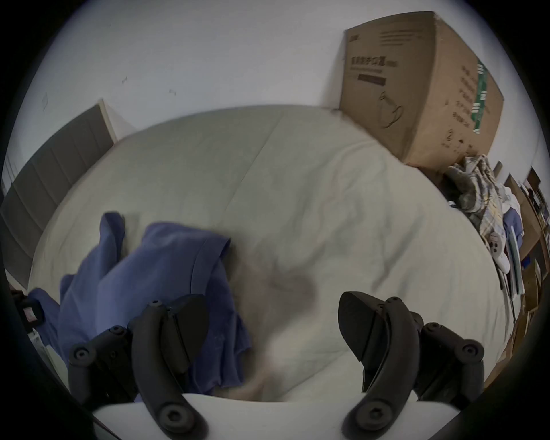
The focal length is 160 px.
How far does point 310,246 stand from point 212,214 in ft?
0.472

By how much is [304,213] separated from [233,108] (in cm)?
76.8

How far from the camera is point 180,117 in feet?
2.410

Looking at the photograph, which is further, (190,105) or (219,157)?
(190,105)

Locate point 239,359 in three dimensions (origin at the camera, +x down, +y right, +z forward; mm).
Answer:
(130, -33, 113)

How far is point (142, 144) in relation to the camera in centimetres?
49.7

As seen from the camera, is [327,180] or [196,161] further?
[196,161]

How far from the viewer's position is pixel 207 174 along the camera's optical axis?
29.1 cm

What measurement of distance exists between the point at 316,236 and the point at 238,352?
157 mm

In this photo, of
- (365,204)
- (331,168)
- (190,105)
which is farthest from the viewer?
(190,105)

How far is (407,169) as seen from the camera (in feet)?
1.076

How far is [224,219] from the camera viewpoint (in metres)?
0.219

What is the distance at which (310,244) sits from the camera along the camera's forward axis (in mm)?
194

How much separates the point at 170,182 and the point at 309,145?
0.326 metres

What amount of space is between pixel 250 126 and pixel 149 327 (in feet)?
1.790

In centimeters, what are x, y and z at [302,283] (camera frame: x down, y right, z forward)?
(6.7, 2.9, 16.3)

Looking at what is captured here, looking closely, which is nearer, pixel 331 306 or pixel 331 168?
pixel 331 306

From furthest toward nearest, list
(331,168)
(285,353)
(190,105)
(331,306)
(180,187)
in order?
(190,105) → (331,168) → (180,187) → (331,306) → (285,353)

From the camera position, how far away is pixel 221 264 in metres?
0.166

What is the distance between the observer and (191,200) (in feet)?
0.800

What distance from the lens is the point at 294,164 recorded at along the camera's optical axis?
1.005ft

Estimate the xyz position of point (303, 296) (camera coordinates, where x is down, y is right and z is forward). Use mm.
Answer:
(78, 29, 154)

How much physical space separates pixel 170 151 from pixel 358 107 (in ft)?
2.461
